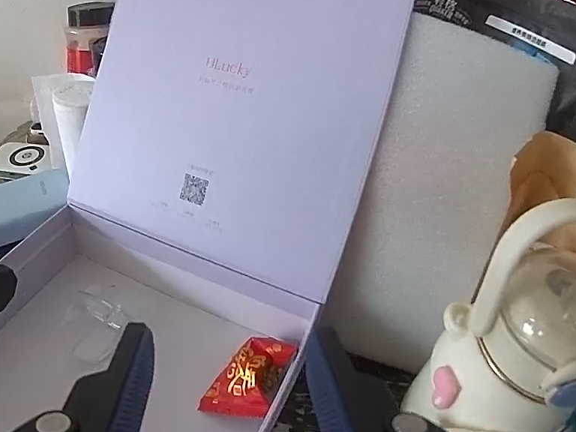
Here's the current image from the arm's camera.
- width across the red candy packet at (248, 376): 39 mm
- farther one between the white foam block at (472, 161) and the white kettle-shaped bottle at (524, 341): The white foam block
- depth to the red candy packet at (248, 376): 282 mm
